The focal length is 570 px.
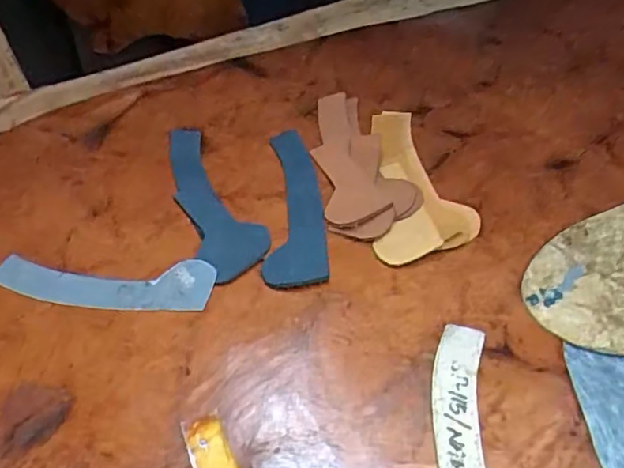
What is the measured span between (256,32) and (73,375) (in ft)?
1.705

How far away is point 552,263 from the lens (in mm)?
487

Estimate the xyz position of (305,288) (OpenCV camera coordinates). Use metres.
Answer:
(-0.006, 0.046, 0.481)

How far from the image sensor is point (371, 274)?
48.6 centimetres

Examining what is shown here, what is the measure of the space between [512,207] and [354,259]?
165 millimetres

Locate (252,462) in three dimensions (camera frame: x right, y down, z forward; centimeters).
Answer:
(-4.1, 15.7, 39.0)

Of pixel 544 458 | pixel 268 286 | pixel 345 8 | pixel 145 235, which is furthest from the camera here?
pixel 345 8

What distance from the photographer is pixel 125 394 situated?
0.430m

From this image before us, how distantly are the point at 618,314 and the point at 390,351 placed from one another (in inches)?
7.16

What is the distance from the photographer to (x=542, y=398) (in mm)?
411

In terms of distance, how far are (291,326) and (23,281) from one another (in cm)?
24.6

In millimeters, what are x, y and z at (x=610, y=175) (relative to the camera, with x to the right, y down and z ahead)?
(288, -56, 549)

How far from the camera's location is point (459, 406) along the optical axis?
0.405 m

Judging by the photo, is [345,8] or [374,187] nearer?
[374,187]

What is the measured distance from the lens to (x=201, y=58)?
749mm

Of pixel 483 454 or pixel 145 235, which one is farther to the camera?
pixel 145 235

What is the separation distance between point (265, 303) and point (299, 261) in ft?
0.157

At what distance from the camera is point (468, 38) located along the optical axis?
29.14 inches

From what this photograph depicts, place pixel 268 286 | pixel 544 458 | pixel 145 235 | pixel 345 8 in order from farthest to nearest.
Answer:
pixel 345 8
pixel 145 235
pixel 268 286
pixel 544 458

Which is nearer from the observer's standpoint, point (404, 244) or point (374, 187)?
point (404, 244)

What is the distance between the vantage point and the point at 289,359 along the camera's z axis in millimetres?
443

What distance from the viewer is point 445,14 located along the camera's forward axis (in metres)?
0.793

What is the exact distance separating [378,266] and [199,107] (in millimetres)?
319
